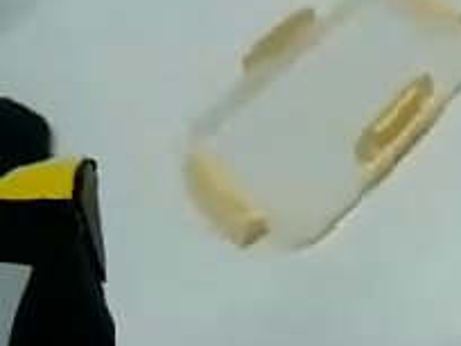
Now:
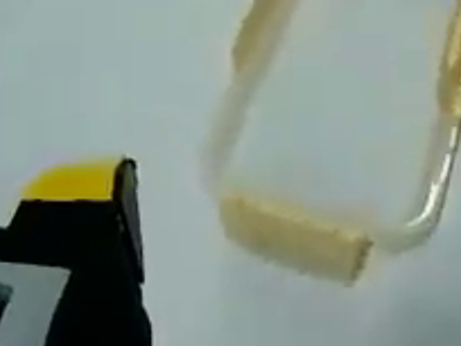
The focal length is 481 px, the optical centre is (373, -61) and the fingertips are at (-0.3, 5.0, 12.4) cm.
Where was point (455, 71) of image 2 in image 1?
[381, 136]
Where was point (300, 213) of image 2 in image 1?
[233, 186]
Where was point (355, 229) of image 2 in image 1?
[260, 211]
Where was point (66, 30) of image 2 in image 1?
[144, 0]
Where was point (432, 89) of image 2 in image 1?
[353, 144]
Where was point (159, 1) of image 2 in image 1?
[219, 5]
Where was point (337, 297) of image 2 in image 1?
[227, 253]
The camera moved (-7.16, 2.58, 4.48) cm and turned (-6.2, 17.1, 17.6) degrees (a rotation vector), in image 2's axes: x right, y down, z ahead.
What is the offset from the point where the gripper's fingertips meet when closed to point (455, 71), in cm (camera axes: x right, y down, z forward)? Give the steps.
In image 1: (381, 136)
Lens distortion: significant, but it mostly cancels in the depth
Without the rotation = (381, 136) rotated by (6.2, -17.1, -17.6) degrees = (290, 92)
Parallax in x = 290 - 455 = -165 px
Pixels from centre = 290 - 373 = -83 px
Depth = (focal length * move right - pixels from centre * move ahead) / parallax = (481 * (-7.16) - (-83) * 4.48) / (-165) = (-3443.96 - (-371.84)) / (-165) = -3072.12 / (-165) = 18.6 cm
Right of the camera ≈ 3.3 cm
Down from the camera ≈ 5.3 cm
From the fingertips = (right, down, depth) - fingertips = (3.3, 5.3, 18.6) - (-0.3, 5.0, 12.4) = (3.6, 0.3, 6.2) cm
Between the fingers? no
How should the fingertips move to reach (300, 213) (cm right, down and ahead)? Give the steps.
In image 1: (233, 186)
Lens distortion: significant, but it mostly cancels in the depth
Without the rotation = (233, 186) rotated by (6.2, -17.1, -17.6) degrees = (157, 202)
Parallax in x = 157 - 300 = -143 px
Pixels from centre = 157 - 373 = -216 px
Depth = (focal length * move right - pixels from centre * move ahead) / parallax = (481 * (-7.16) - (-216) * 4.48) / (-143) = (-3443.96 - (-967.68)) / (-143) = -2476.28 / (-143) = 17.3 cm
Right of the camera ≈ -3.0 cm
Down from the camera ≈ 11.3 cm
From the fingertips = (right, down, depth) - fingertips = (-3.0, 11.3, 17.3) - (-0.3, 5.0, 12.4) = (-2.7, 6.3, 4.9) cm
Between the fingers? no
